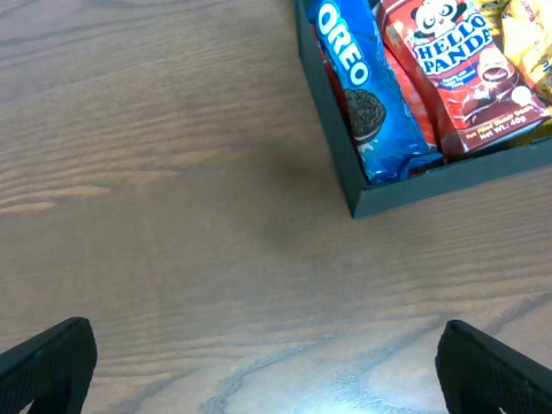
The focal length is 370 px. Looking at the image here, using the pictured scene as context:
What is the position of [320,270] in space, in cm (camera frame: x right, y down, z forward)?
(3.8, 5.6, 32.7)

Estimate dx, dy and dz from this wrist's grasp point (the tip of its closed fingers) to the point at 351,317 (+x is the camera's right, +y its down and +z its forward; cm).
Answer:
(6.7, 5.9, 21.9)

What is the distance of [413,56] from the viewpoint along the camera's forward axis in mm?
290

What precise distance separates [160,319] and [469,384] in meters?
0.297

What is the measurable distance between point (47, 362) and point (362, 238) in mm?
283

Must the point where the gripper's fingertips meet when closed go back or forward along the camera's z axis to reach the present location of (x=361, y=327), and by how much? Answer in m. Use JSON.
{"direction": "forward", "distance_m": 0.216}

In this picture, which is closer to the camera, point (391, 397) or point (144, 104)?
point (391, 397)

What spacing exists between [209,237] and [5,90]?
31.5cm

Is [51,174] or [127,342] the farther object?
[51,174]

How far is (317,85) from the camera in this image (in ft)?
1.090

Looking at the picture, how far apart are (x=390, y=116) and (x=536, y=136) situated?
11.9cm

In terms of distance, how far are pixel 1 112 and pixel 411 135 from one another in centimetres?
44.3

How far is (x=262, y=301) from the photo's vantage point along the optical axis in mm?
326

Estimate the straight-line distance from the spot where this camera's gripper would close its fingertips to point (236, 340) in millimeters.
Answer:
241

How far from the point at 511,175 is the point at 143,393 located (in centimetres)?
37.1

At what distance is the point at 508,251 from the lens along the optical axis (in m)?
0.314

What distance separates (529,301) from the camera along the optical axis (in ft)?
0.991

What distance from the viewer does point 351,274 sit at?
32.4cm

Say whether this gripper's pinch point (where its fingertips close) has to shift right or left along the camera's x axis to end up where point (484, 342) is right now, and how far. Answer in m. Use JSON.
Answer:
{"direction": "right", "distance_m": 0.049}

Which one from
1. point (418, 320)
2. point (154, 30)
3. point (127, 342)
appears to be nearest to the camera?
point (418, 320)

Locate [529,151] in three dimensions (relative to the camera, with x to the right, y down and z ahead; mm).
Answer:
(178, -39, 268)

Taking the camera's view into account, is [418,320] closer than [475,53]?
No

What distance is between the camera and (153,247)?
351 mm

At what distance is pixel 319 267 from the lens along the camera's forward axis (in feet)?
1.078

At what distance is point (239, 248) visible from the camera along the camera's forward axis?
1.119 feet

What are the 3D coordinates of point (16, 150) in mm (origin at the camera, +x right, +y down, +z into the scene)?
(-287, -63, 400)

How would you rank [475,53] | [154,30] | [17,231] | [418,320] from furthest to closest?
[154,30], [17,231], [418,320], [475,53]
